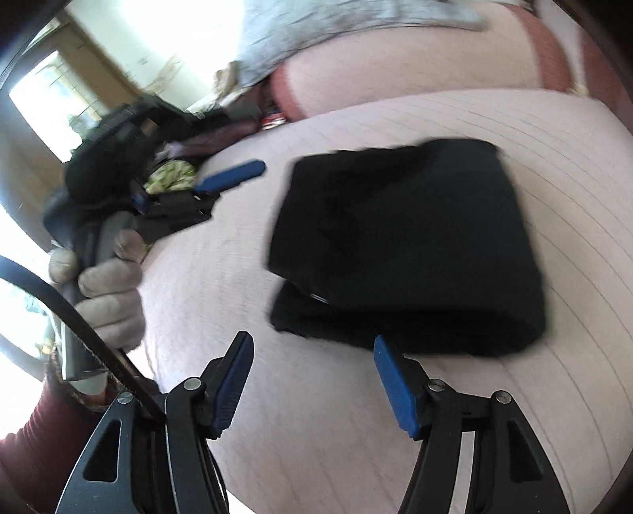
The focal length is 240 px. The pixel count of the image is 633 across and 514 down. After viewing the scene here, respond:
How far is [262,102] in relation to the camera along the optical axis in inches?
23.36

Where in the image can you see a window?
(48, 103)

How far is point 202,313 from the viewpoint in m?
0.261

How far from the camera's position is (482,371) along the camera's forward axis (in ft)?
0.345

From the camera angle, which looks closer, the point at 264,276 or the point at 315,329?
the point at 315,329

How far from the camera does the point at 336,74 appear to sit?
0.436 m

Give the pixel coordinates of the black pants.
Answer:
(408, 245)

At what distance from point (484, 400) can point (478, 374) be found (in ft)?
0.184

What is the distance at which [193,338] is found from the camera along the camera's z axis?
0.243 metres

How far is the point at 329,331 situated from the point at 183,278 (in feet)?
0.906

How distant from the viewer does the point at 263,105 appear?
1.983ft

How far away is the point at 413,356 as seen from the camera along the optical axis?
0.436ft

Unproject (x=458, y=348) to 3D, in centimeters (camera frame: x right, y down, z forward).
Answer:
(8.3, 4.4, 11.7)

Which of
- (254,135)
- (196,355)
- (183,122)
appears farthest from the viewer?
(254,135)

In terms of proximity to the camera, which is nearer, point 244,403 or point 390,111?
point 244,403

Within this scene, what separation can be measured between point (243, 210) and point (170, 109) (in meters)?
0.258

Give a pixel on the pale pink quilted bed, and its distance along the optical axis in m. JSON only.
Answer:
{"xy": [356, 415], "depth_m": 0.128}

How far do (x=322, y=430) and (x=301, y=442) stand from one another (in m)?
0.018

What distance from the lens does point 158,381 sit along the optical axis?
0.237 meters

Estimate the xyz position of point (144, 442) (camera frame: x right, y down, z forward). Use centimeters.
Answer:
(-5.3, 5.4, 4.8)
